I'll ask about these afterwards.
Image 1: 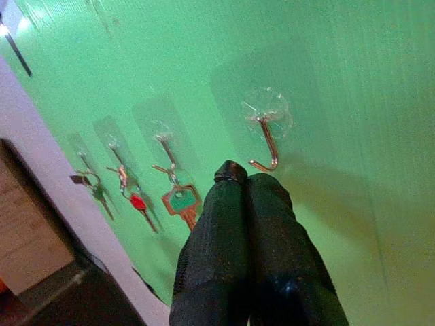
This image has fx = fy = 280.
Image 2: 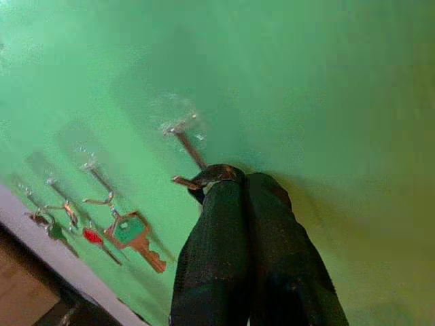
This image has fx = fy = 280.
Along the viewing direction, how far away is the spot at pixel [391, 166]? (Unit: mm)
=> 71 mm
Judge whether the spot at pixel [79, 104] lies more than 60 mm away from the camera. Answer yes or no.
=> yes
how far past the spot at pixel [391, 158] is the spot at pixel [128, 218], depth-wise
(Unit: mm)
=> 102 mm
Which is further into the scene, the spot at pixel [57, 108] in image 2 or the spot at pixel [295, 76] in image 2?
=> the spot at pixel [57, 108] in image 2
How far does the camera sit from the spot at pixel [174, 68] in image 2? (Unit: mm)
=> 86 mm
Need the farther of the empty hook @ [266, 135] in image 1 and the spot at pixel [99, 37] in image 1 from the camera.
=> the spot at pixel [99, 37] in image 1
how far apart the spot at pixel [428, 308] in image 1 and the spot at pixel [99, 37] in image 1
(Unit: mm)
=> 225 mm
